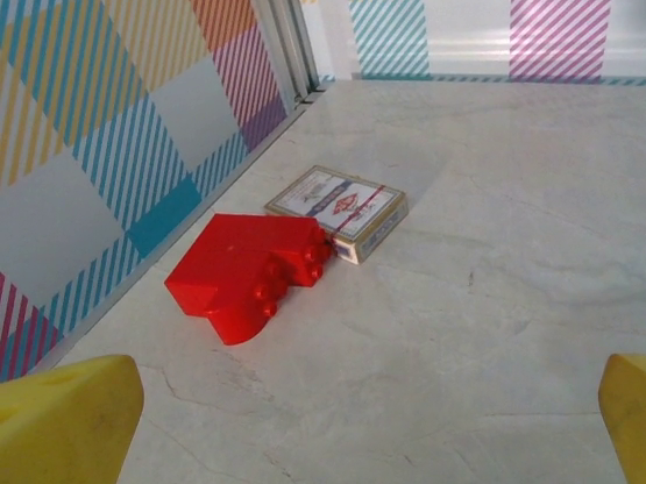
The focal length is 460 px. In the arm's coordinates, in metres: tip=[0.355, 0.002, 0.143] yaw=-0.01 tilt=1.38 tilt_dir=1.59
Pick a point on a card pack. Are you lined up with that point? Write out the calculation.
Card pack: at (340, 207)
Spot straight below the gripper: below the image
Error right in the image ≈ -0.032 m
Error up in the image ≈ 0.198 m
Image right, in the arm's axes = (cos(yaw), sin(yaw)) = (cos(-0.01), sin(-0.01)) = (1.000, -0.010)
Image up, in the arm's axes = (-sin(yaw), cos(yaw)) = (0.010, 1.000)
Move = error right · image right + error up · image up = -0.032 · (1.000, -0.010) + 0.198 · (0.010, 1.000) = (-0.030, 0.198) m
Target = tip + move = (0.355, 0.002) + (-0.030, 0.198) = (0.325, 0.200) m
Length of the move = √((-0.030)² + 0.198²) = 0.200 m
Lined up (within 0.02 m)? 0.200 ≥ 0.02, so no
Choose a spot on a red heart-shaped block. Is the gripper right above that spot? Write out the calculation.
Red heart-shaped block: at (245, 278)
Spot straight below the gripper: below the image
Error right in the image ≈ -0.082 m
Error up in the image ≈ 0.130 m
Image right, in the arm's axes = (cos(yaw), sin(yaw)) = (cos(-0.01), sin(-0.01)) = (1.000, -0.010)
Image up, in the arm's axes = (-sin(yaw), cos(yaw)) = (0.010, 1.000)
Move = error right · image right + error up · image up = -0.082 · (1.000, -0.010) + 0.130 · (0.010, 1.000) = (-0.081, 0.131) m
Target = tip + move = (0.355, 0.002) + (-0.081, 0.131) = (0.274, 0.133) m
Length of the move = √((-0.081)² + 0.131²) = 0.154 m
Lined up (within 0.02 m)? 0.154 ≥ 0.02, so no
